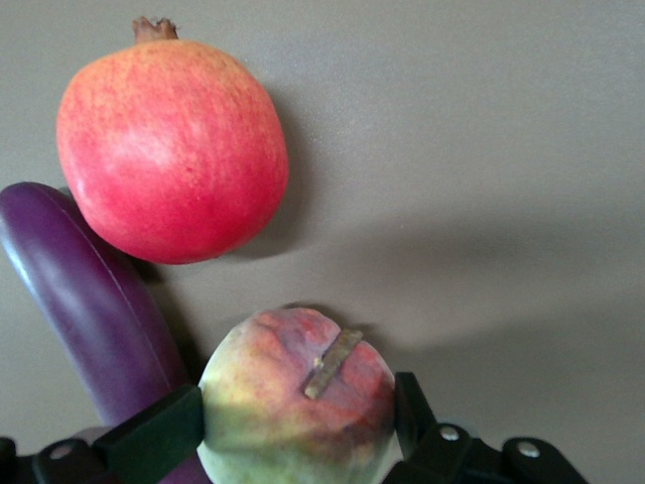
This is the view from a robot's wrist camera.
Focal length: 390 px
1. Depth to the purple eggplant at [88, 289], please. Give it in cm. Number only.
15.9
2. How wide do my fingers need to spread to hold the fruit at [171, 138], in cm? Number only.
7.4
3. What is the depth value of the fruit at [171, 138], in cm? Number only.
11.4
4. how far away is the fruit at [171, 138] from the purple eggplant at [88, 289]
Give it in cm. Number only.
8.5
